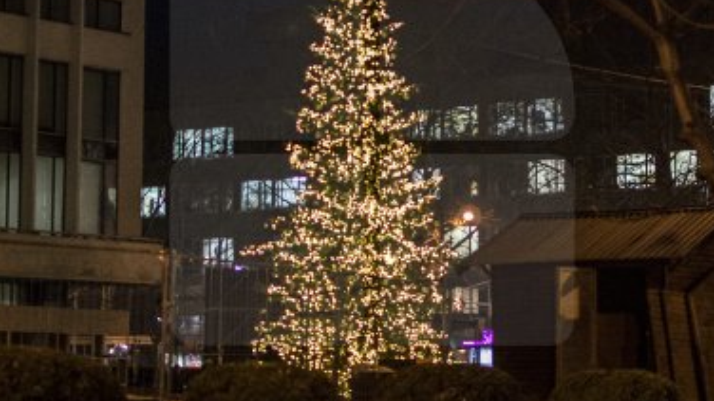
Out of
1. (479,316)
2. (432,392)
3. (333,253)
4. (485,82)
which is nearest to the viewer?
(432,392)

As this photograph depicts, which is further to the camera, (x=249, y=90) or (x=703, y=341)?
(x=249, y=90)

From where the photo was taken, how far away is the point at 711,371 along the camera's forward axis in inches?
1150

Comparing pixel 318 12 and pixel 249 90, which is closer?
pixel 318 12

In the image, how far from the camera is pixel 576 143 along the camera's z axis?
60592 millimetres

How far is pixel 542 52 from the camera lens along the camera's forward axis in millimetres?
21015

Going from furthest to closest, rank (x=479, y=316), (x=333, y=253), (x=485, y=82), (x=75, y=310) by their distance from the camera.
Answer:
(x=479, y=316), (x=485, y=82), (x=333, y=253), (x=75, y=310)

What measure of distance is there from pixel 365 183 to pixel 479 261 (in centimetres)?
546

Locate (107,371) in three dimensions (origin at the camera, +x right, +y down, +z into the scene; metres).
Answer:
(-2.18, 1.49, 15.42)

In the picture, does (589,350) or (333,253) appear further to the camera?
(333,253)

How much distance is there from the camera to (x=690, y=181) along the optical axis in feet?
204

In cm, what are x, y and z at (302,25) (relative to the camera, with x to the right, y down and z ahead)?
(-155, -501, 5017)

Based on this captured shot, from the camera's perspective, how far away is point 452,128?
66.5 m

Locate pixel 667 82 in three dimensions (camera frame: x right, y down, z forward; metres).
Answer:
(3.42, -1.30, 19.27)

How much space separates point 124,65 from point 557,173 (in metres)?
17.3

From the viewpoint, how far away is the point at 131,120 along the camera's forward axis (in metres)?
68.6

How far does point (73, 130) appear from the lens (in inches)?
2620

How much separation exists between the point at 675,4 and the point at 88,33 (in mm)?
46356

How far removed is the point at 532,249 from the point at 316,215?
273 inches

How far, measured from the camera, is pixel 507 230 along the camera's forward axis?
30915 mm

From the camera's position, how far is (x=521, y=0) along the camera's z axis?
67.6ft

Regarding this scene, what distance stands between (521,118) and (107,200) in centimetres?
1624

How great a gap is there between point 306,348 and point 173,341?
14.7 metres
